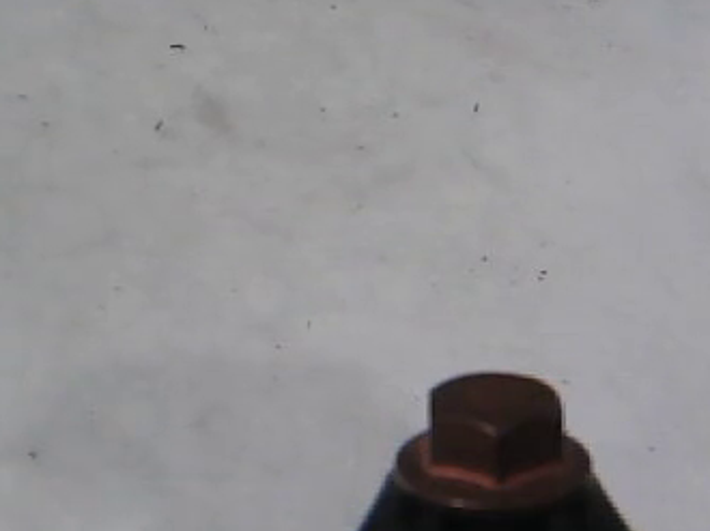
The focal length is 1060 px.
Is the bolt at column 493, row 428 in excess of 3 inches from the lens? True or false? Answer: True.
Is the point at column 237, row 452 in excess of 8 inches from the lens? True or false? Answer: True.
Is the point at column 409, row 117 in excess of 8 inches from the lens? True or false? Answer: True.
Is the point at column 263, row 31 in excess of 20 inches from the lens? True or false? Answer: False.
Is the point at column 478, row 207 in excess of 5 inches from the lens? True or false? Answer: True.
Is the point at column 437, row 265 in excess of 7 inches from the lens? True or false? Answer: True.
